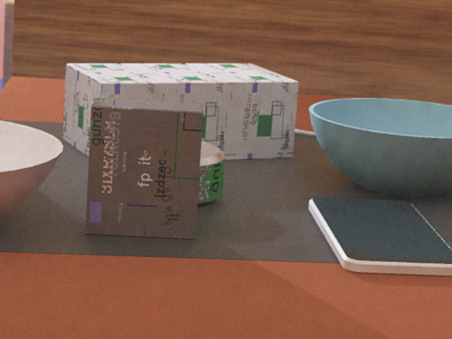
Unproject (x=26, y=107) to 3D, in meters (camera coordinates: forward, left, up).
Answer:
(1.251, 0.184, 0.057)

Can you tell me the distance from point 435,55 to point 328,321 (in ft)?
2.773

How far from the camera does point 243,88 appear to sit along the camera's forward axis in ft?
3.546

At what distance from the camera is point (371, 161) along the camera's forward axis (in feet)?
3.216

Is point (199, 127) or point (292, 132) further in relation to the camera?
point (292, 132)

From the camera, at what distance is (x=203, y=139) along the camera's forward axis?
1.076 metres

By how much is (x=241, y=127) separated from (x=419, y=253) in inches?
11.37

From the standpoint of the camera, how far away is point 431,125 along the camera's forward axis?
1.096 metres

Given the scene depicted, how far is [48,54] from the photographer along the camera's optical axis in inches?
59.39

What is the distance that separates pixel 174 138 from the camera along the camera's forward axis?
84.3cm

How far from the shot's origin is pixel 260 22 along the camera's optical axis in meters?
1.508

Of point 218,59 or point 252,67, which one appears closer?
point 252,67

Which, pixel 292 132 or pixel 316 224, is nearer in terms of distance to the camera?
pixel 316 224

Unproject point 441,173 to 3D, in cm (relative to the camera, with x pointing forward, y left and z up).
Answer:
(97.9, -15.6, -0.3)

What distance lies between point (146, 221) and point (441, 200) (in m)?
0.259

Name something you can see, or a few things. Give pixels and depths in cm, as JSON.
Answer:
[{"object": "bowl", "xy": [388, 152], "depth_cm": 96.9}, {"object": "phone", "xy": [381, 237], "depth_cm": 86.5}]

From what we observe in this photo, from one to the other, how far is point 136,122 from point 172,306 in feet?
0.498

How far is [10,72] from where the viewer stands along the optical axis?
3.814 m
